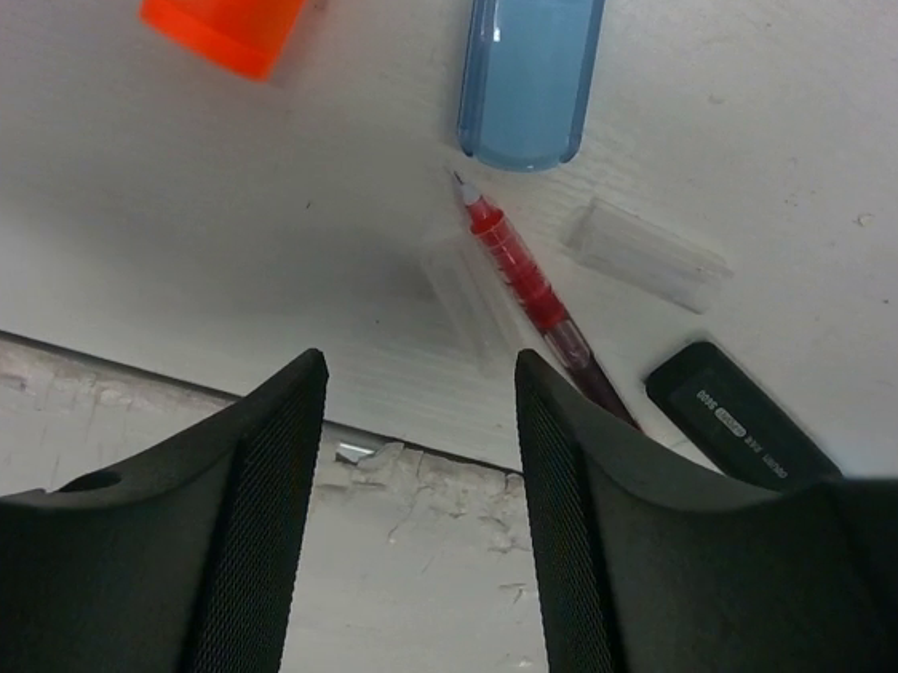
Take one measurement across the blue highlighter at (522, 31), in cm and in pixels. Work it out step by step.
Real size ≈ 2.6 cm
Opposite edges: (469, 23), (596, 43)
Apparent size = sqrt((596 - 469)^2 + (43 - 23)^2) = 129 px
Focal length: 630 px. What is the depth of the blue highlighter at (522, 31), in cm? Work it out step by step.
Depth = focal length * real size / apparent size = 630 * 2.6 / 129 = 12.7 cm
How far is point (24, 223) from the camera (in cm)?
14.6
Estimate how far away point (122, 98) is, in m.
0.134
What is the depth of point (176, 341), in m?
0.166
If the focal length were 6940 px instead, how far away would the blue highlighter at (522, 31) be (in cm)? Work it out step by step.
Depth = focal length * real size / apparent size = 6940 * 2.6 / 129 = 139.9 cm
